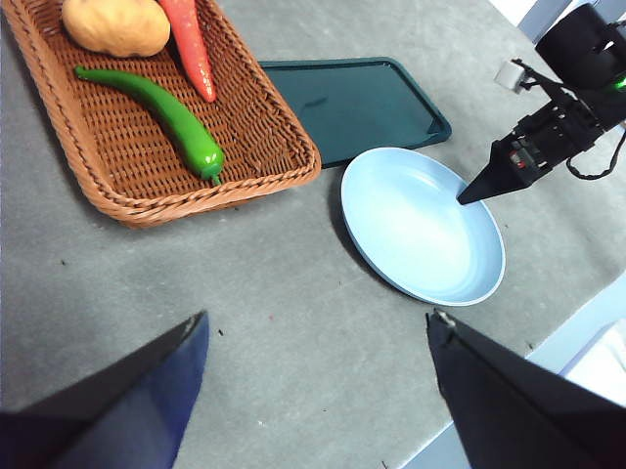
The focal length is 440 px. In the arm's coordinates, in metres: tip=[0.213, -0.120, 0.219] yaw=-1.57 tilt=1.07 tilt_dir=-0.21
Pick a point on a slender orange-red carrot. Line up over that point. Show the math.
Slender orange-red carrot: at (188, 47)
Spot straight below the gripper: (206, 468)
Gap right in the picture: about -0.085 m
Gap up in the picture: about 0.357 m
Picture right, in the arm's axes = (cos(yaw), sin(yaw)) = (cos(-1.57), sin(-1.57)) = (0.001, -1.000)
Picture up, in the arm's axes = (-sin(yaw), cos(yaw)) = (1.000, 0.001)
Move = gap right * picture right + gap up * picture up = -0.085 * (0.001, -1.000) + 0.357 * (1.000, 0.001) = (0.357, 0.085) m
Target = tip + move = (0.213, -0.120) + (0.357, 0.085) = (0.570, -0.035) m
Length of the move = sqrt(0.357^2 + 0.085^2) = 0.367 m
Lined up to begin with (within 0.02 m)? 0.367 >= 0.02, so no
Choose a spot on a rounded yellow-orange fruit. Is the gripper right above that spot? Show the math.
Rounded yellow-orange fruit: at (116, 22)
Spot straight below the gripper: (206, 468)
Gap right in the picture: about -0.145 m
Gap up in the picture: about 0.334 m
Picture right, in the arm's axes = (cos(yaw), sin(yaw)) = (cos(-1.57), sin(-1.57)) = (0.001, -1.000)
Picture up, in the arm's axes = (-sin(yaw), cos(yaw)) = (1.000, 0.001)
Move = gap right * picture right + gap up * picture up = -0.145 * (0.001, -1.000) + 0.334 * (1.000, 0.001) = (0.334, 0.145) m
Target = tip + move = (0.213, -0.120) + (0.334, 0.145) = (0.547, 0.025) m
Length of the move = sqrt(0.334^2 + 0.145^2) = 0.364 m
Lined up (within 0.02 m)? 0.364 >= 0.02, so no
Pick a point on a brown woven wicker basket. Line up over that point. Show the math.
Brown woven wicker basket: at (245, 182)
Spot straight below the gripper: (206, 468)
Gap right in the picture: about -0.011 m (measured in the arm's xy plane; from this camera angle, the point appears right of the landing spot)
Gap up in the picture: about 0.185 m
Picture right, in the arm's axes = (cos(yaw), sin(yaw)) = (cos(-1.57), sin(-1.57)) = (0.001, -1.000)
Picture up, in the arm's axes = (-sin(yaw), cos(yaw)) = (1.000, 0.001)
Move = gap right * picture right + gap up * picture up = -0.011 * (0.001, -1.000) + 0.185 * (1.000, 0.001) = (0.185, 0.011) m
Target = tip + move = (0.213, -0.120) + (0.185, 0.011) = (0.398, -0.109) m
Length of the move = sqrt(0.185^2 + 0.011^2) = 0.185 m
Lined up to begin with (within 0.02 m)? 0.185 >= 0.02, so no
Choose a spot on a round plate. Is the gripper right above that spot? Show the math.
Round plate: at (423, 225)
Spot straight below the gripper: (206, 468)
Gap right in the picture: about 0.198 m
Gap up in the picture: about 0.256 m
Picture right, in the arm's axes = (cos(yaw), sin(yaw)) = (cos(-1.57), sin(-1.57)) = (0.001, -1.000)
Picture up, in the arm's axes = (-sin(yaw), cos(yaw)) = (1.000, 0.001)
Move = gap right * picture right + gap up * picture up = 0.198 * (0.001, -1.000) + 0.256 * (1.000, 0.001) = (0.256, -0.198) m
Target = tip + move = (0.213, -0.120) + (0.256, -0.198) = (0.469, -0.318) m
Length of the move = sqrt(0.256^2 + (-0.198)^2) = 0.324 m
Lined up (within 0.02 m)? 0.324 >= 0.02, so no
